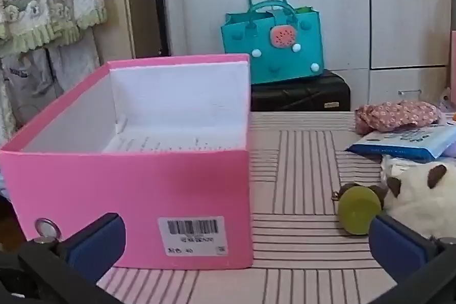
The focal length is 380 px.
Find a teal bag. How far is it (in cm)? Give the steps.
Location: (282, 43)
Endpoints: (241, 12), (318, 75)
Size in pixels = sqrt((318 - 241)^2 + (75 - 12)^2) = 99 px
Physical size ≈ 30.2 cm
Depth = focal length * physical size / size in pixels = 380 * 30.2 / 99 = 115.9 cm
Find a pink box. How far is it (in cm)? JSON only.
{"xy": [188, 171], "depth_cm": 25.2}
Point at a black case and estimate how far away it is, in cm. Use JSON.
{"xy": [327, 91], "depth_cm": 112.1}
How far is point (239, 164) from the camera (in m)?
0.250
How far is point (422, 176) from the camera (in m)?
0.285
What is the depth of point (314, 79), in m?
1.165
